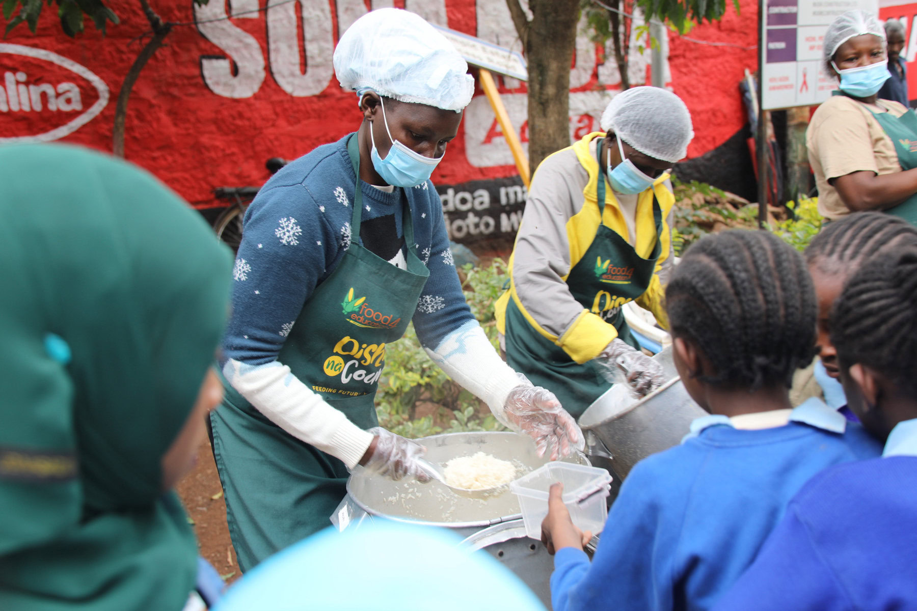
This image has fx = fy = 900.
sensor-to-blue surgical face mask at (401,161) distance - 1.36 meters
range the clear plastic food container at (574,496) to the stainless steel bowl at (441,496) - 0.27 meters
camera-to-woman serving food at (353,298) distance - 1.33 meters
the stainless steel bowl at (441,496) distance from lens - 1.43 meters
